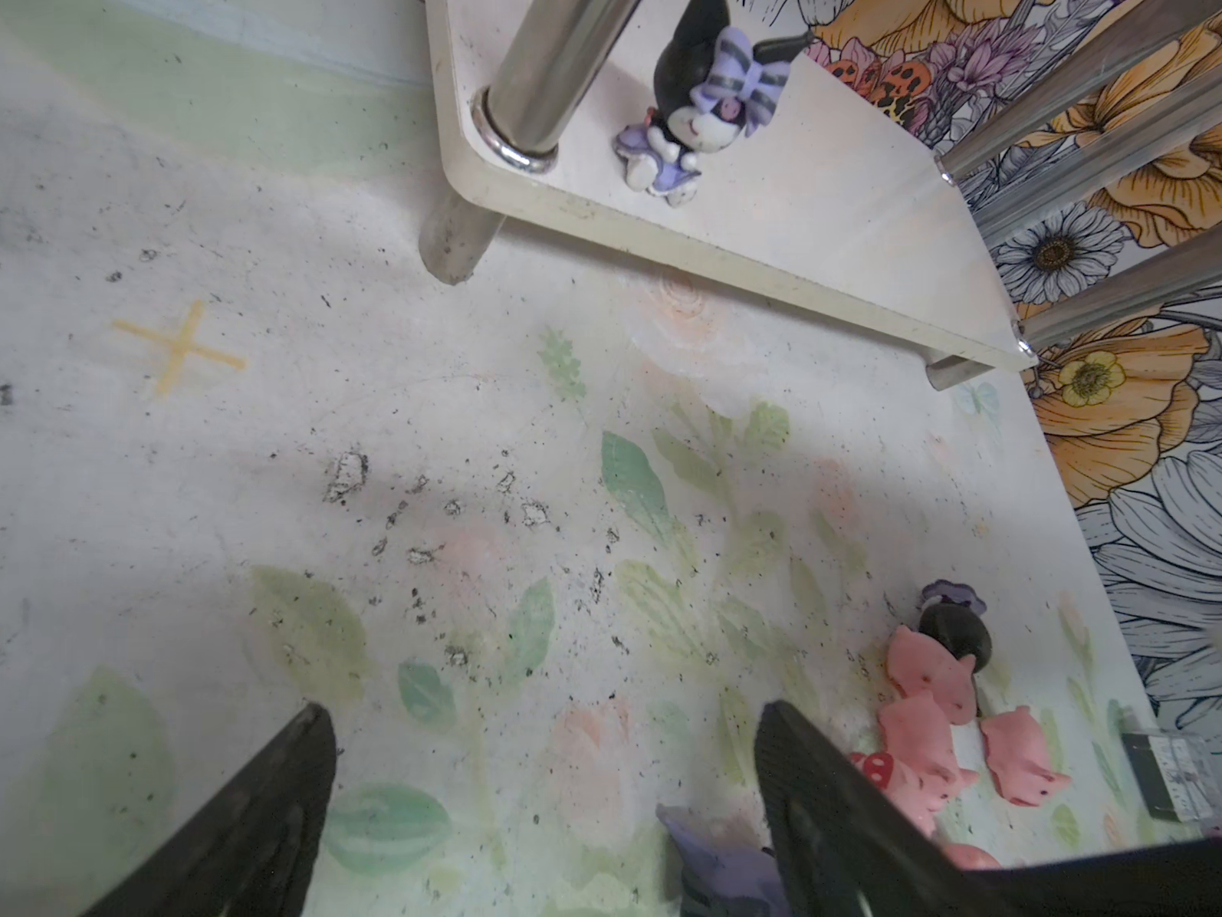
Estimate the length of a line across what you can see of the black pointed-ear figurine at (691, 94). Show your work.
Actual size ≈ 3.7 cm
Edge pixels: (654, 74), (756, 129)
Size in pixels = √((756 − 654)² + (129 − 74)²) = 116 px
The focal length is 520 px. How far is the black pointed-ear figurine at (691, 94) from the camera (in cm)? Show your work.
Depth = focal length × actual size / size in pixels = 520 × 3.7 / 116 = 16.6 cm
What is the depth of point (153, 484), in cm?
14.1
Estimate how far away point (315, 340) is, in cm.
17.7
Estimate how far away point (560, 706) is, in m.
0.180
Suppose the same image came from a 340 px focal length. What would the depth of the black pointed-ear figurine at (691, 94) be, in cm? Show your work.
Depth = focal length × actual size / size in pixels = 340 × 3.7 / 116 = 10.8 cm
